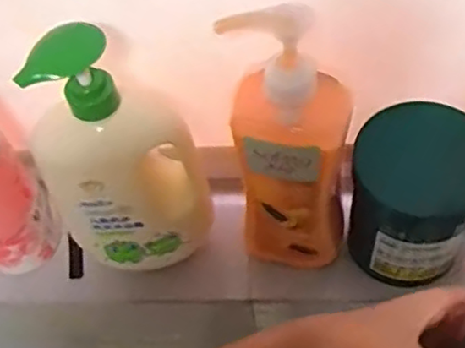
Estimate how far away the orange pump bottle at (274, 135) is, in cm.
48.9
